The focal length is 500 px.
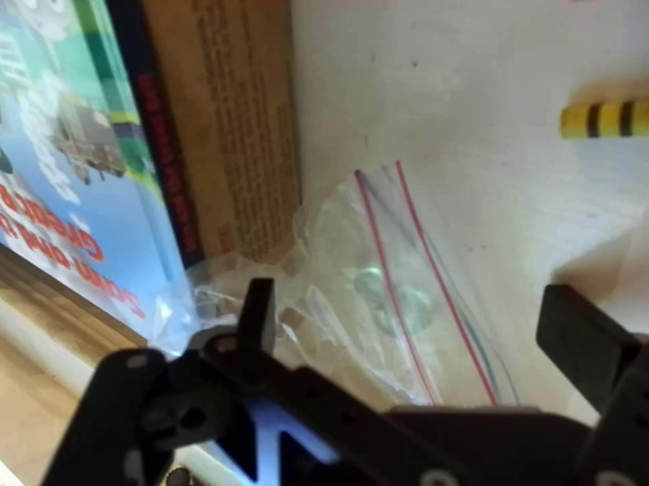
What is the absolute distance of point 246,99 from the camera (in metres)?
0.15

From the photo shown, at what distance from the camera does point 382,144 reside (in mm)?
164

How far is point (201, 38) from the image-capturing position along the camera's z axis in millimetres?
127

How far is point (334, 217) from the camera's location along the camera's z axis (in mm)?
197

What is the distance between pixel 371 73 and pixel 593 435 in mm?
113

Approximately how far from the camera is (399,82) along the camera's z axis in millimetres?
148

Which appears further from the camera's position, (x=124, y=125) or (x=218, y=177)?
(x=218, y=177)

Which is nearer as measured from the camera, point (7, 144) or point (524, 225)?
point (524, 225)

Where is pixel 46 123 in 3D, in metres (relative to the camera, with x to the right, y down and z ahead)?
(-0.087, -0.037, 0.153)

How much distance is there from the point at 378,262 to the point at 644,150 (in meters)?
0.10

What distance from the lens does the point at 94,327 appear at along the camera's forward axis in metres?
0.30

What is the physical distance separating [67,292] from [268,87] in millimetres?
246

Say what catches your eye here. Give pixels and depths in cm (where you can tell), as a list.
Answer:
- clear plastic zip bag (342, 270)
- picture book (44, 148): 16.4 cm
- cardboard box (234, 135): 15.0 cm

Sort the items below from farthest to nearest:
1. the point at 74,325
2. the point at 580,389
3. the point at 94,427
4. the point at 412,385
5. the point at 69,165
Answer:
the point at 74,325, the point at 412,385, the point at 69,165, the point at 580,389, the point at 94,427

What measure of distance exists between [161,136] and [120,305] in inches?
4.27

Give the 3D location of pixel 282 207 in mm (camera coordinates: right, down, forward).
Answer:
(-16, -13, 185)

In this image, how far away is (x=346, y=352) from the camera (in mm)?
232

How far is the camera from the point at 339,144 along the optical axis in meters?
0.17
